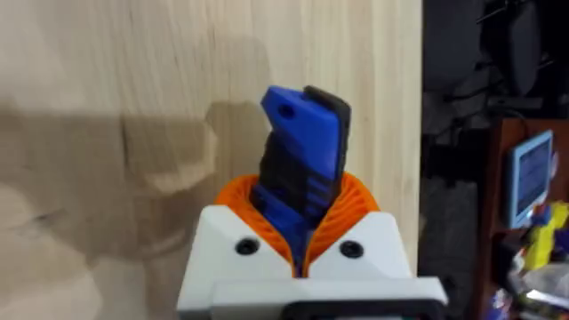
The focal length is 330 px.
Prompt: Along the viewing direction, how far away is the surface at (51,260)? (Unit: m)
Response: 0.179 meters

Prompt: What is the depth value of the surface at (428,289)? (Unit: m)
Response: 0.103 meters

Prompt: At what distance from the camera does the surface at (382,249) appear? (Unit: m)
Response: 0.128 meters

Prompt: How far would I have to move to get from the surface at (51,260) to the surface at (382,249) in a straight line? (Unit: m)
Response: 0.177 meters

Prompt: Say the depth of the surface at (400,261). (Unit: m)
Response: 0.122 meters

